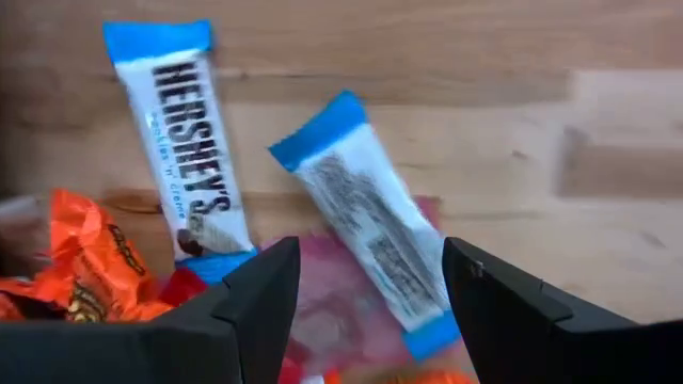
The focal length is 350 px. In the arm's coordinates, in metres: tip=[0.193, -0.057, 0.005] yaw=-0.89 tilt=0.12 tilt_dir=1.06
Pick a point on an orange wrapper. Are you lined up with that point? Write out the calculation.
Orange wrapper: at (98, 283)
Where the gripper would land: (374, 241)
Offset right in the picture ≈ -0.094 m
Offset up in the picture ≈ -0.011 m
Picture right, in the arm's axes = (cos(yaw), sin(yaw)) = (cos(-0.89), sin(-0.89)) = (0.629, -0.777)
Picture up, in the arm's axes = (-sin(yaw), cos(yaw)) = (0.777, 0.629)
Move = offset right · picture right + offset up · picture up = -0.094 · (0.629, -0.777) + (-0.011) · (0.777, 0.629) = (-0.068, 0.066) m
Goal = tip + move = (0.193, -0.057) + (-0.068, 0.066) = (0.125, 0.009) m
Length of the move = √((-0.068)² + 0.066²) = 0.095 m
Lined up (within 0.02 m)? 0.095 ≥ 0.02, so no
